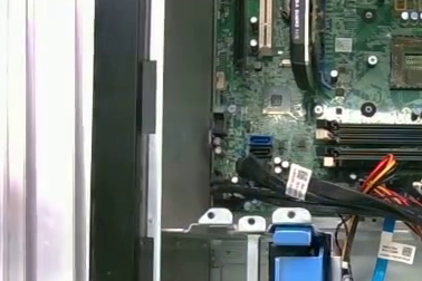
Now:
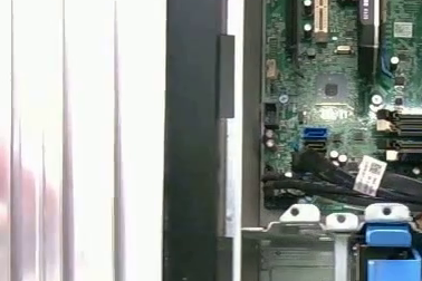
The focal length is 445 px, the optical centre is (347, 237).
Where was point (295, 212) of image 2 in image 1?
[211, 215]
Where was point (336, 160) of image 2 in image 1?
[279, 165]
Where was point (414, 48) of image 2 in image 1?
[354, 62]
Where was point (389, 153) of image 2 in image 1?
[326, 159]
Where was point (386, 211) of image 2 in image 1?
[291, 214]
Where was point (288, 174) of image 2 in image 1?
[234, 179]
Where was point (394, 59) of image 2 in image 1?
[334, 72]
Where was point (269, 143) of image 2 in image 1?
[217, 150]
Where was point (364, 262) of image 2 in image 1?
[272, 259]
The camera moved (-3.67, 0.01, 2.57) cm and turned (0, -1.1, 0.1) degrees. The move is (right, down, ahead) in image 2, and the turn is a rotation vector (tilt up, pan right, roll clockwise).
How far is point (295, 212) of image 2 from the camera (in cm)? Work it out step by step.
In image 1: (211, 215)
Lens distortion: small
Without the rotation = (211, 215) rotated by (0, 1.1, -0.1) degrees = (220, 215)
Parallax in x = 220 - 295 = -75 px
Pixels from centre = 220 - 347 = -127 px
Depth = (focal length * move right - pixels from centre * move ahead) / parallax = (445 * (-3.67) - (-127) * 2.57) / (-75) = (-1633.15 - (-326.39)) / (-75) = -1306.76 / (-75) = 17.4 cm
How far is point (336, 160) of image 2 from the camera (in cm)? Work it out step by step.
In image 1: (279, 165)
Lens distortion: small
Without the rotation = (279, 165) rotated by (0, 1.1, -0.1) degrees = (288, 165)
Parallax in x = 288 - 336 = -48 px
Pixels from centre = 288 - 347 = -59 px
Depth = (focal length * move right - pixels from centre * move ahead) / parallax = (445 * (-3.67) - (-59) * 2.57) / (-48) = (-1633.15 - (-151.63)) / (-48) = -1481.52 / (-48) = 30.9 cm
